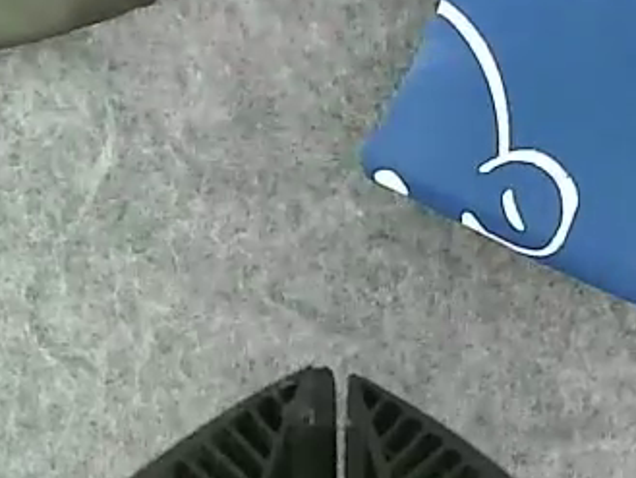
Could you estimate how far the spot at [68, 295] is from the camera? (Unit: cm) The camera is 25.9 cm from the spot at [68, 295].
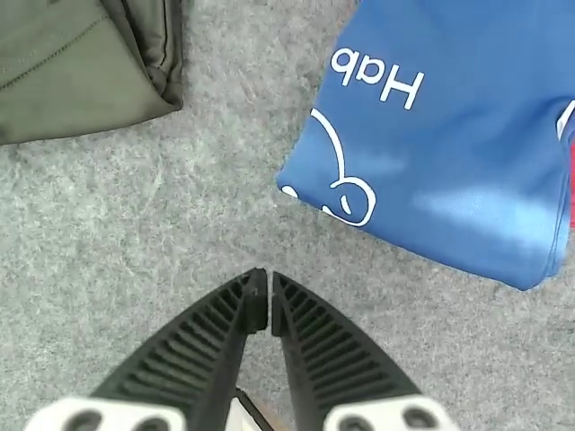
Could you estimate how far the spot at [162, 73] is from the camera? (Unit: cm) The camera is 24.8 cm from the spot at [162, 73].
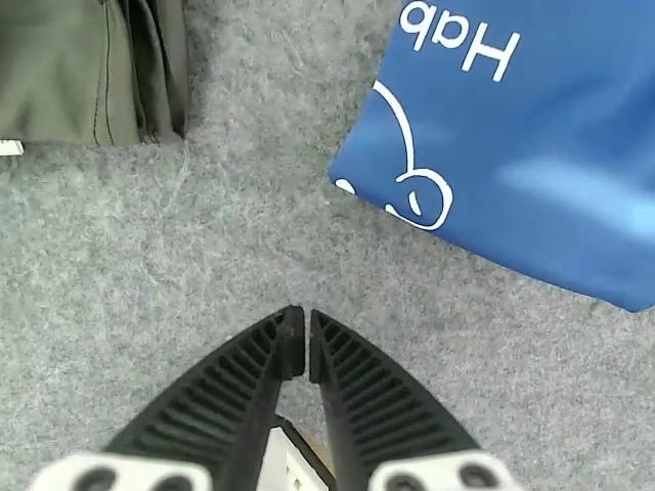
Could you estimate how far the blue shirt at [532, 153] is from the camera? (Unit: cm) The camera is 18.9 cm from the blue shirt at [532, 153].
